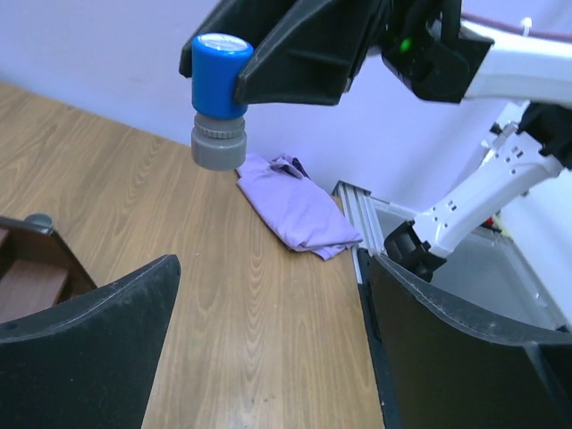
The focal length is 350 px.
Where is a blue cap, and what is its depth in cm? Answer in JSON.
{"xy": [221, 55], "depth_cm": 14.4}
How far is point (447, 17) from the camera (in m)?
0.261
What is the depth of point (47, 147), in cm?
56.0
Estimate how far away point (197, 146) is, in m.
0.175
